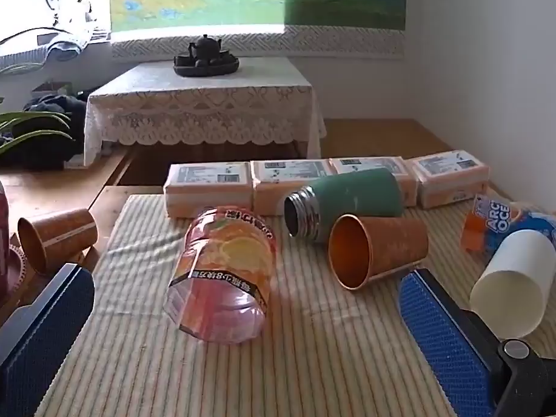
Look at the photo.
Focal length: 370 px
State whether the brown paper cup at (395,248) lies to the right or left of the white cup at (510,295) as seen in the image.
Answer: left
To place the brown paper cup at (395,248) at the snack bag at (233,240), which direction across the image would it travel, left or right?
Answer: left
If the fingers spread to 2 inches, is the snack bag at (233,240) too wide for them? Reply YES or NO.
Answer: YES
